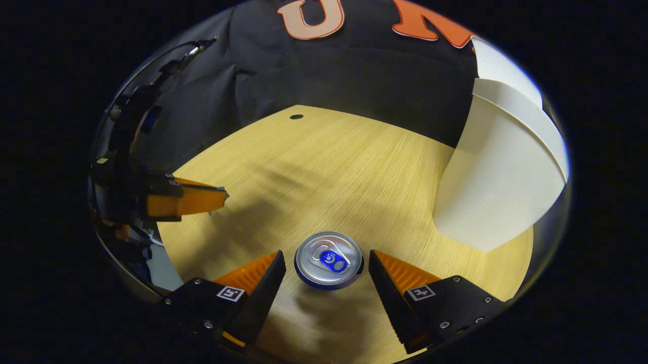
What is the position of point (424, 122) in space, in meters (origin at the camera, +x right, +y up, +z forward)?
(0.365, 0.267, 0.465)

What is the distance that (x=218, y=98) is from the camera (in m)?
0.58

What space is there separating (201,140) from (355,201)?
895mm

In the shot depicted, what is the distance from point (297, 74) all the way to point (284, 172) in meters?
0.50

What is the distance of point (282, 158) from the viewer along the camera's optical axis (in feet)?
1.40

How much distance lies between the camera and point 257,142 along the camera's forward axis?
49.6 cm

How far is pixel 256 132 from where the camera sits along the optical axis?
54.6 centimetres

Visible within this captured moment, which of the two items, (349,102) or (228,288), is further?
(349,102)

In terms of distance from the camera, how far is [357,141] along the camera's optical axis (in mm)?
470

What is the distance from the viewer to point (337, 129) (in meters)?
0.52

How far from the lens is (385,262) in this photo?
4.76 inches

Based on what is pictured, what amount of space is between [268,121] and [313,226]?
54.5 centimetres

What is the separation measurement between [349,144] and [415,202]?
0.26 meters

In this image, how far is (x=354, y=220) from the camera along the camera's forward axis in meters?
0.30

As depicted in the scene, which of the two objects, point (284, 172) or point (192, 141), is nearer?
point (284, 172)

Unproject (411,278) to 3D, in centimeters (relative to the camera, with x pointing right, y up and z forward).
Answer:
(6.3, -7.7, 8.7)

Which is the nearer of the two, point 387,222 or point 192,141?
point 387,222

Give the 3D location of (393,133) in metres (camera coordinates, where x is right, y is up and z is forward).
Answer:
(0.241, 0.212, 0.506)

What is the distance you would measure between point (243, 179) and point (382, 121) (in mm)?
545

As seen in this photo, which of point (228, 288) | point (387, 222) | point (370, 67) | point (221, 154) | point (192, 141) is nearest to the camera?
point (228, 288)

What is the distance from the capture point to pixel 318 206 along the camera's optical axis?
322 mm

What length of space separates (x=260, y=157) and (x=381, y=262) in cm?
42.6

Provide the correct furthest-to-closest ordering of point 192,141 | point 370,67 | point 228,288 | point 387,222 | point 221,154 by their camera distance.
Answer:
point 192,141
point 221,154
point 370,67
point 387,222
point 228,288
